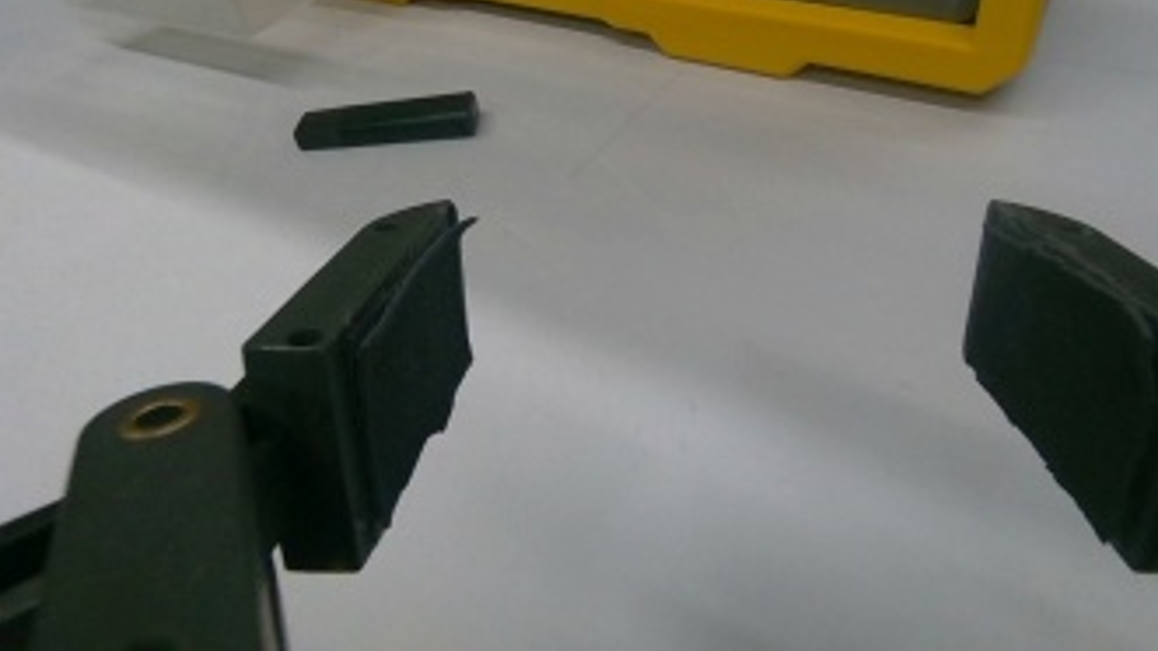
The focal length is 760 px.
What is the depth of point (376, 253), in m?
0.086
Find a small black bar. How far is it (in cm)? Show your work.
Position in the image: (428, 117)
Edge pixels: (295, 136), (479, 112)
Apparent size = sqrt((479 - 295)**2 + (136 - 112)**2) = 186 px
Actual size ~ 6.3 cm
Distance = focal length * actual size / apparent size = 760 * 6.3 / 186 = 25.7 cm
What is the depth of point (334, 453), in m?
0.069
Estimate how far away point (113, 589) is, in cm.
4.8
